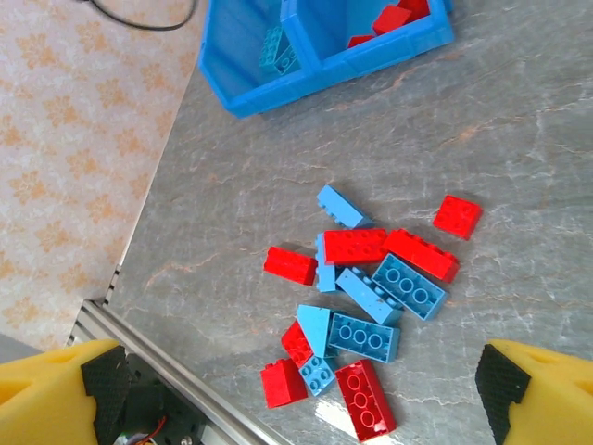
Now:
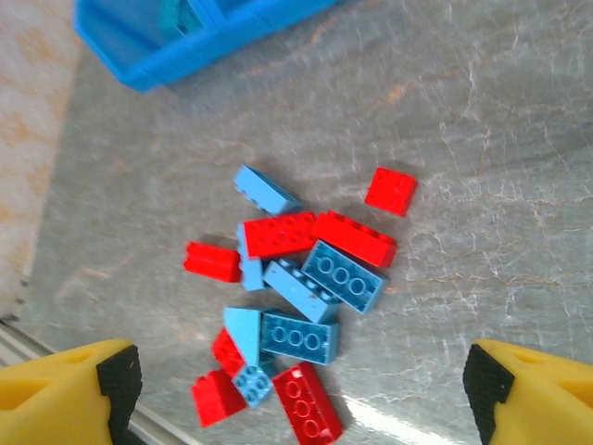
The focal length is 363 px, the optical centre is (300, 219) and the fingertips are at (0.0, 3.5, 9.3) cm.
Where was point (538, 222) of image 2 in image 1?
out of view
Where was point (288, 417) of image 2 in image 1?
[347, 407]
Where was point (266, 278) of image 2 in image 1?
[338, 282]
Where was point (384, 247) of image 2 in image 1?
[447, 264]
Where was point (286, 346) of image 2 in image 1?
[351, 343]
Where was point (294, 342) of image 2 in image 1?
[358, 340]
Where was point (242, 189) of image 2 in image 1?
[323, 204]
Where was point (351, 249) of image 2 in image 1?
[418, 263]
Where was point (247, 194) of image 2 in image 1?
[328, 209]
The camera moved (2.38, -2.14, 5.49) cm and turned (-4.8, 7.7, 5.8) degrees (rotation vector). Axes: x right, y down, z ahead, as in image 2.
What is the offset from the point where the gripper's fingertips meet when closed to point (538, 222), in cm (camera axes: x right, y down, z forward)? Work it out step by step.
Same point in image 1: out of view, so can't triangulate
Depth ≈ 25.2 cm
Right of the camera ≈ 16.7 cm
Down from the camera ≈ 0.2 cm
Offset = (right, down, depth) - fingertips = (16.7, 0.2, 25.2) - (0.0, 3.5, 9.3) = (16.7, -3.3, 15.9) cm
Between the fingers? no
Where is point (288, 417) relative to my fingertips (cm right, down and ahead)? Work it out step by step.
Same point in image 1: (347, 407)
Lens distortion: small
With the camera's turn undone = (347, 407) rotated by (4.8, -7.7, -5.8) degrees = (313, 365)
Shift in y = 365 - 417 = -52 px
Pixels from centre = 365 - 219 = 146 px
Depth = (focal length * move down - pixels from centre * move ahead) / shift = (363 * (-2.14) - 146 * 5.49) / (-52) = (-776.82 - 801.54) / (-52) = -1578.36 / (-52) = 30.4 cm
Right of the camera = (x - centre x) * depth / focal length = (288 - 300) * 30.4 / 363 = -1.0 cm
Down from the camera = (y - centre y) * depth / focal length = (417 - 219) * 30.4 / 363 = 16.6 cm
Offset = (right, down, depth) - fingertips = (-1.0, 16.6, 30.4) - (0.0, 3.5, 9.3) = (-1.0, 13.1, 21.1) cm
Between the fingers? no
